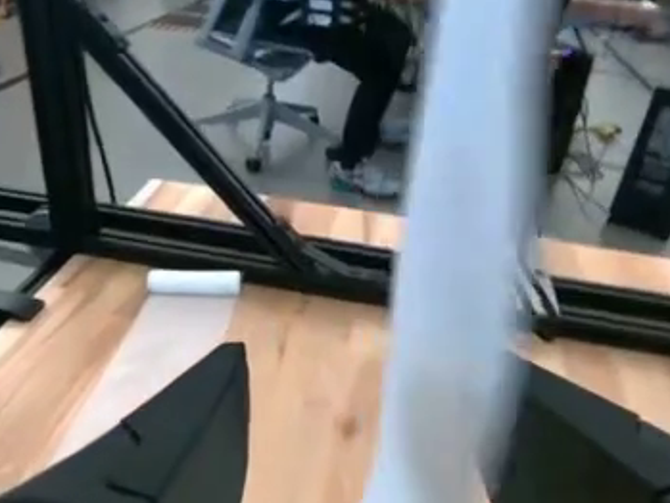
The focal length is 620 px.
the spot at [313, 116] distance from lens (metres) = 2.803
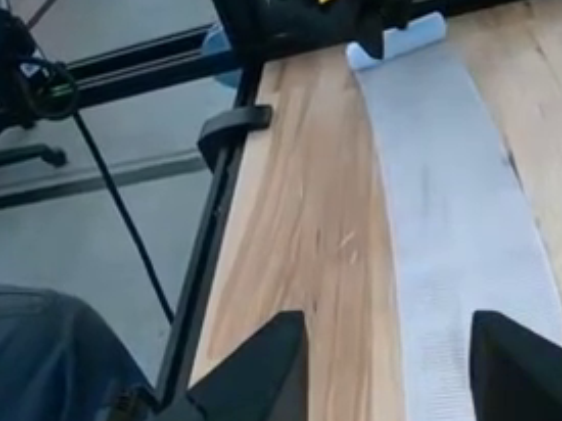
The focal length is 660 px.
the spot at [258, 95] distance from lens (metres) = 0.552
